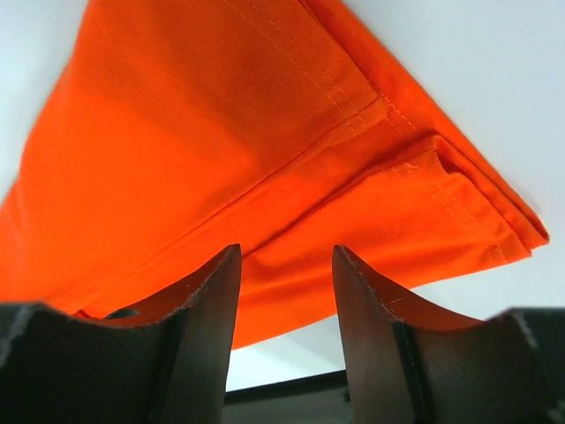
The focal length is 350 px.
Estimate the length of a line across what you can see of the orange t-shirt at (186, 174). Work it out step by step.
True size ≈ 28.6 cm
Opposite edges: (18, 174), (499, 174)
Size in the image = 499 - 18 = 481 px
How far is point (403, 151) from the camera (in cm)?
16.3
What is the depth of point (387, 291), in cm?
9.1
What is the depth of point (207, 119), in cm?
17.0
